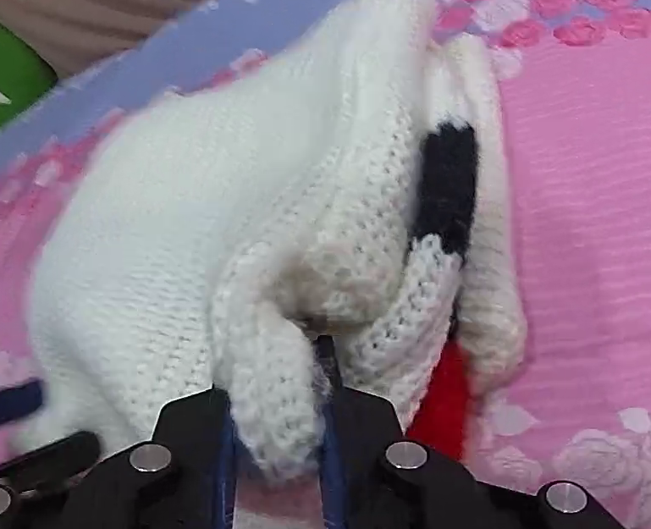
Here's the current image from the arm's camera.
### what is distance of point <632, 387> to the camera
(in inches) A rough figure will do. Just the number.
6

### Need depth of point <568, 502> from the camera. (in inches) A rough figure will do. Just the number.
3

### How much distance lies between point <568, 502> and point <318, 311>, point to point? (in inches) A rough figure will do. Just the number.
3

### between point <318, 311> and point <433, 487> which is further from camera
point <318, 311>

### Tell me how far into the scene point <121, 432> sits, measured from the camera. (in inches) A rough figure will do. Just the number.
7

### Please determine how far apart point <433, 487> and point <121, 432> are. (in inches) A rough figure will do. Just the number.
6

